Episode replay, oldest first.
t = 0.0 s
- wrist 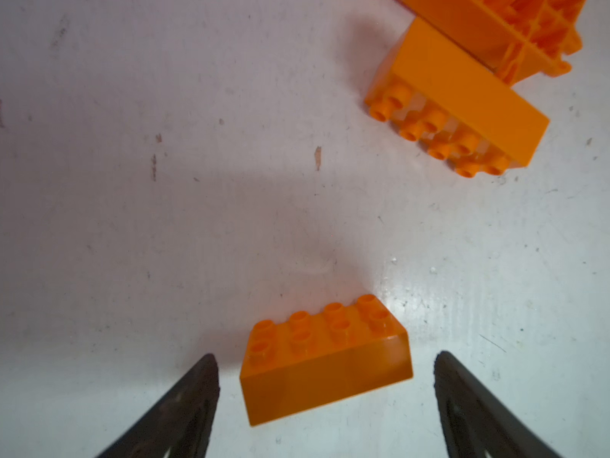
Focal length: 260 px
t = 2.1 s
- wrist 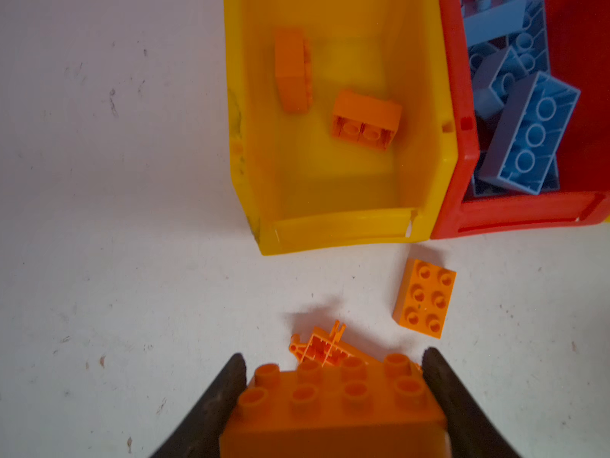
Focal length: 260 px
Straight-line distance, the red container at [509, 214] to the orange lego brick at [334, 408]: one hundred sixty-six millimetres.
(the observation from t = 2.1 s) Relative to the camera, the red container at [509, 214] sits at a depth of one hundred sixty-three millimetres.
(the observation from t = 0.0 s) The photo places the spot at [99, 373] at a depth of one hundred twenty millimetres.
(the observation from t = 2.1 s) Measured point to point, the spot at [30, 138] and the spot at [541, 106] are three hundred ninety-five millimetres apart.
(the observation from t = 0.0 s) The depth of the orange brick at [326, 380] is ninety-six millimetres.
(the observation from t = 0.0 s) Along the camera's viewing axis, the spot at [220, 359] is one hundred twenty-three millimetres out.
